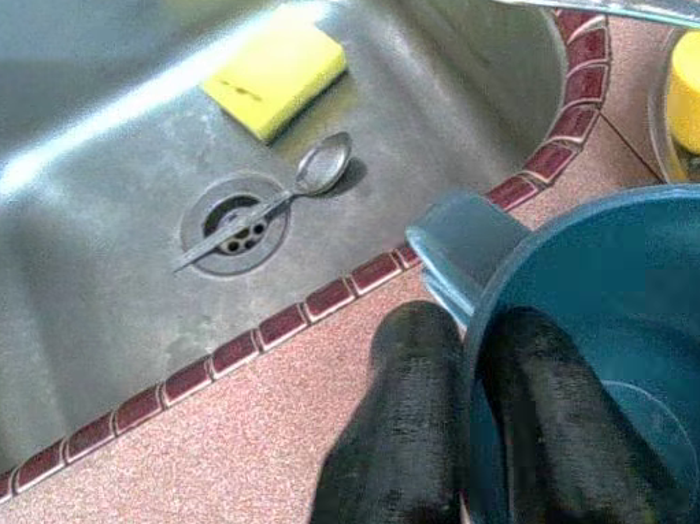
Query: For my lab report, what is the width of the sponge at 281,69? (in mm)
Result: 96
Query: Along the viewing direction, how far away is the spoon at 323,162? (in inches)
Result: 16.1
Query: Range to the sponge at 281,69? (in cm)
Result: 42.5
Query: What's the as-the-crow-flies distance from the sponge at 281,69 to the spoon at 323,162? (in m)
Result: 0.085
